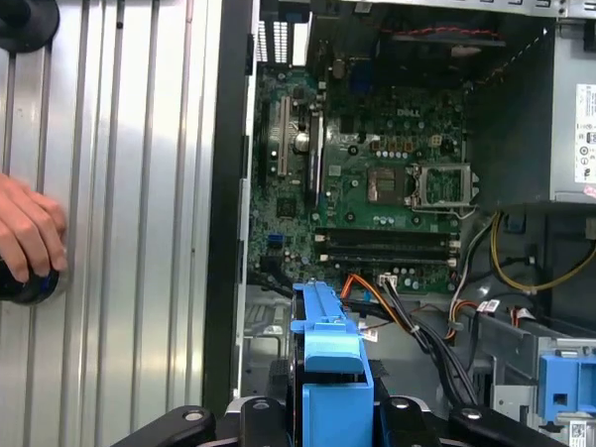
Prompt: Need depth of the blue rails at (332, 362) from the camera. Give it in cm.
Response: 11.6

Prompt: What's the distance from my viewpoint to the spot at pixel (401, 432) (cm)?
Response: 9.5

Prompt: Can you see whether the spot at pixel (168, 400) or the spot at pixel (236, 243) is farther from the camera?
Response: spot at pixel (168, 400)

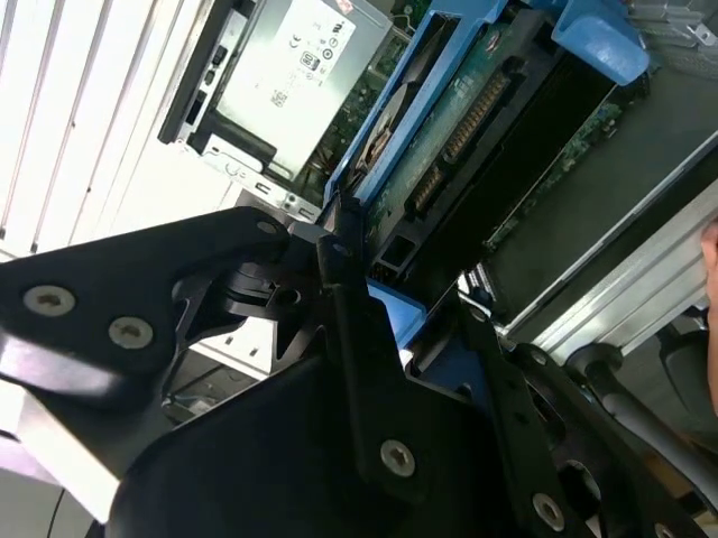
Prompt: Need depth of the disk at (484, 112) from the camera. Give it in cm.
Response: 11.0

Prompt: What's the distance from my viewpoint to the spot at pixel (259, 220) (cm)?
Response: 11.1

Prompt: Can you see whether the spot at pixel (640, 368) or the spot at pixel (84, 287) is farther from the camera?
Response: spot at pixel (640, 368)

